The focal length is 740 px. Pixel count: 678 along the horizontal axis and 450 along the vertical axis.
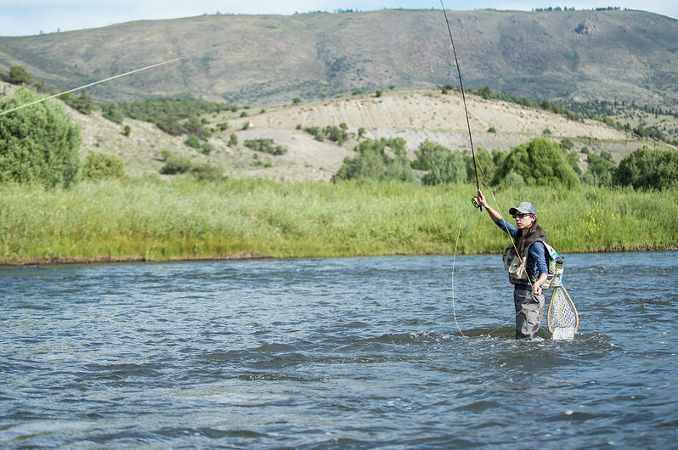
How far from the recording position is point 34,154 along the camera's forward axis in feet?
93.2

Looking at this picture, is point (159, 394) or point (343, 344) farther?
point (343, 344)

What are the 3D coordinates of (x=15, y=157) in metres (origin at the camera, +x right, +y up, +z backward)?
(-12.44, 2.60, -28.31)

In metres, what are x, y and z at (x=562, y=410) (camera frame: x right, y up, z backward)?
(1.91, -1.59, -6.35)

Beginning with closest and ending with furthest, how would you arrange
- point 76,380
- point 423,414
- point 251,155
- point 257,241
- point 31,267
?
1. point 423,414
2. point 76,380
3. point 31,267
4. point 257,241
5. point 251,155

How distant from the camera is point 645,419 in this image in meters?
6.03

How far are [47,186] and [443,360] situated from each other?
2347 centimetres

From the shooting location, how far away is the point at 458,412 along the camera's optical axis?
639 cm

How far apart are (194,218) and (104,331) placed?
13.3m

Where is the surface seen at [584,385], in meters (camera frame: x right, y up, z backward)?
(2.37, -1.55, -7.17)

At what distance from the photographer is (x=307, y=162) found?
244 feet

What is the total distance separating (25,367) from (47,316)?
3886mm

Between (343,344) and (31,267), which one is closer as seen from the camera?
(343,344)

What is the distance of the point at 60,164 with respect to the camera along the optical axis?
29.2 m

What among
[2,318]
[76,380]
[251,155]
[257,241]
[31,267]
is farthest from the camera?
[251,155]

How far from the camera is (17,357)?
866 centimetres

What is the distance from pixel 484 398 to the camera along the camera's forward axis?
6.80 meters

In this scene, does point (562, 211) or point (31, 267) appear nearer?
point (31, 267)

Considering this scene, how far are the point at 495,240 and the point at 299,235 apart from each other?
21.3 feet

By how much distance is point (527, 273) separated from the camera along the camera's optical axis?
8663 mm

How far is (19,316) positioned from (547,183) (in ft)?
92.6

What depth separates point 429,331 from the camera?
1039 cm

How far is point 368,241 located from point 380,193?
6.20 m
